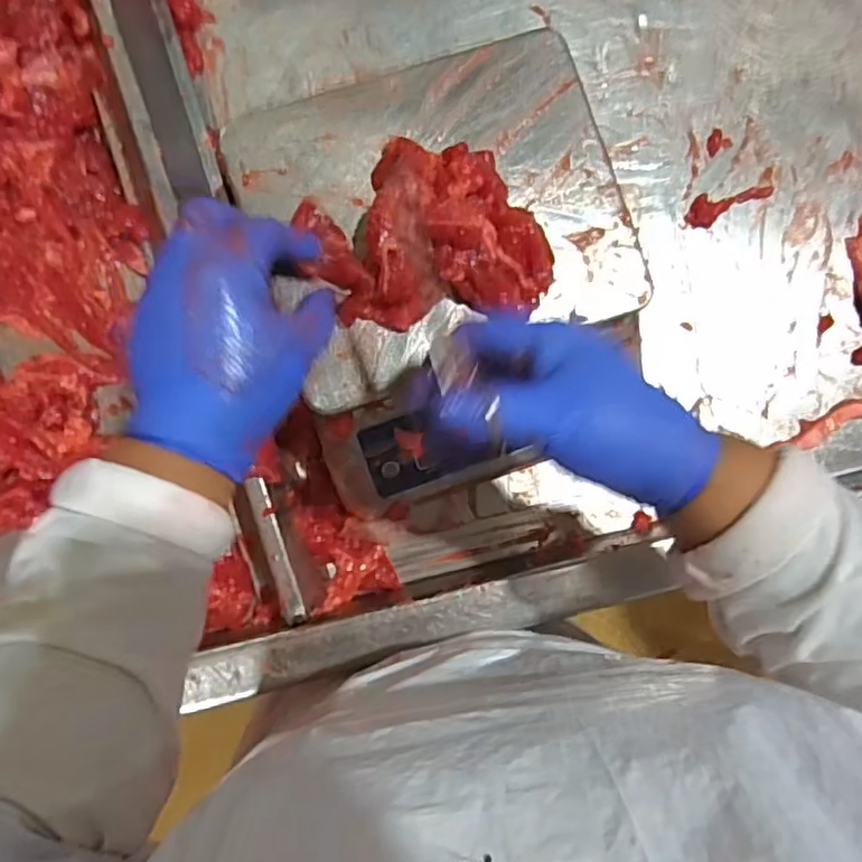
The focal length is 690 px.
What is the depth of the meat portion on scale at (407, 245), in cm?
39.4
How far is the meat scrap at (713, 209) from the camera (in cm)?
55.0
